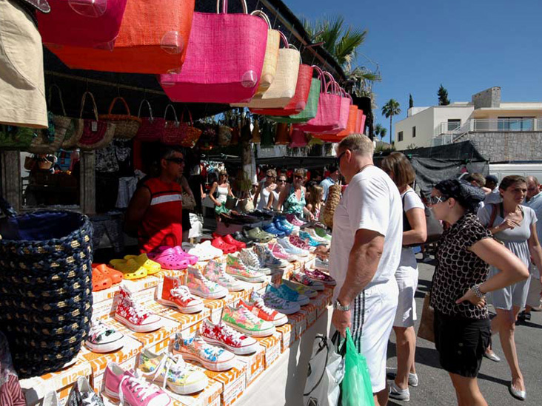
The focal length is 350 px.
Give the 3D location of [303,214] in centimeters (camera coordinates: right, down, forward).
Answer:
(60, 22, 620)

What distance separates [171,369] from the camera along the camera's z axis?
1.65m

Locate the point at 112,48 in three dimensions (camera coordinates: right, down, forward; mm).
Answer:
(-598, -586, 1329)

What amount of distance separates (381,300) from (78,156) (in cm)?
460

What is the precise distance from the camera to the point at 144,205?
2838mm

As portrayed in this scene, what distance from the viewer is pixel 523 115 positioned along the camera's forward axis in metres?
43.9

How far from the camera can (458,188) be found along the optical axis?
2325mm

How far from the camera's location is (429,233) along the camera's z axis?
3.08 metres

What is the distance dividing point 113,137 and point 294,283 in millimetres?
2225

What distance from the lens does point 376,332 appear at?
6.74 ft

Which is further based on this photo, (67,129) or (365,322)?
(67,129)

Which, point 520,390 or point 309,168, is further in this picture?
point 309,168

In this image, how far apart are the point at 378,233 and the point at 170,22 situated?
1.41 meters

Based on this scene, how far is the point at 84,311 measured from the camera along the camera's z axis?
4.13 feet

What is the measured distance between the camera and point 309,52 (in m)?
3.77

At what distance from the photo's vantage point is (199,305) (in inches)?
84.6

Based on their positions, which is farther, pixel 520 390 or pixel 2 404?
pixel 520 390

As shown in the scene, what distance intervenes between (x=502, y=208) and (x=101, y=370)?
4204 millimetres

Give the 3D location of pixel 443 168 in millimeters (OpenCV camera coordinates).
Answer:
(4968, -978, 9861)

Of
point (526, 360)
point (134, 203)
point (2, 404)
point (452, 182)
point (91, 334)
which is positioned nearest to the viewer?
point (2, 404)

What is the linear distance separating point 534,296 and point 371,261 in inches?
177

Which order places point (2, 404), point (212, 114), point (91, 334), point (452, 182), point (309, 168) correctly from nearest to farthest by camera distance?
point (2, 404), point (91, 334), point (452, 182), point (212, 114), point (309, 168)

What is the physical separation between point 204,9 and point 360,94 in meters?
14.9
